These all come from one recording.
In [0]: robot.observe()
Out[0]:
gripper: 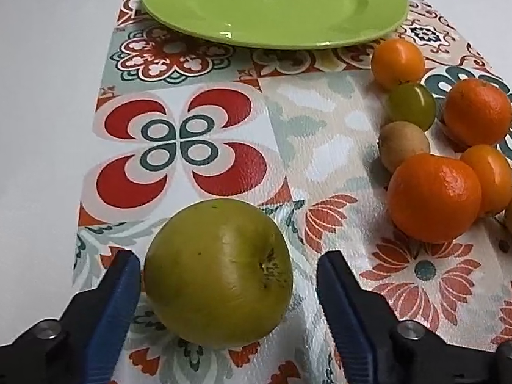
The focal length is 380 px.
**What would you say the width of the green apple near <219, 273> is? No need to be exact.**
5cm

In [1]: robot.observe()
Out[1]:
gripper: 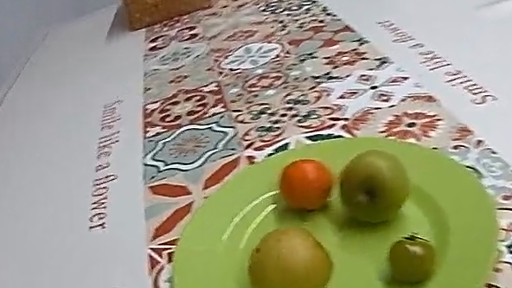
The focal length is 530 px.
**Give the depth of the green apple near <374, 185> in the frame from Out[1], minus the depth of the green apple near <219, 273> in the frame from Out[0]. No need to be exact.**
25cm

